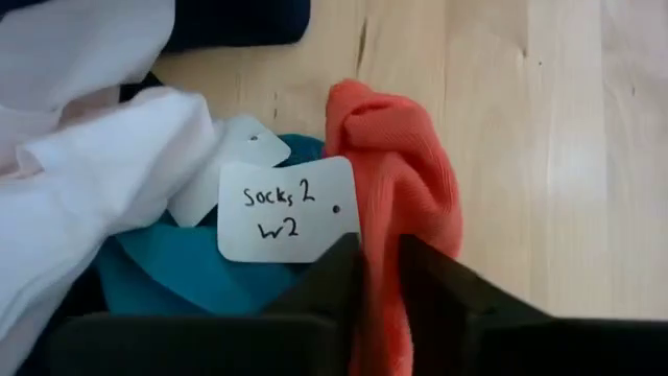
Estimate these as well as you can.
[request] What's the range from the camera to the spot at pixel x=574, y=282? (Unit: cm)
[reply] Roughly 16.3 cm
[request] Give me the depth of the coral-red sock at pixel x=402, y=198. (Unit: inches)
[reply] Roughly 3.9 in
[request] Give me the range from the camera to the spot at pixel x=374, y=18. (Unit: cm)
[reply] Roughly 15.8 cm
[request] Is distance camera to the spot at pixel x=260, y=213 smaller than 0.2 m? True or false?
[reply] True
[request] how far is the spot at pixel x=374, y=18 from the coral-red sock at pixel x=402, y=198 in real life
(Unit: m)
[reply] Roughly 0.102 m
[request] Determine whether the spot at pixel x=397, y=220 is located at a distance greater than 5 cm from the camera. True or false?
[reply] True
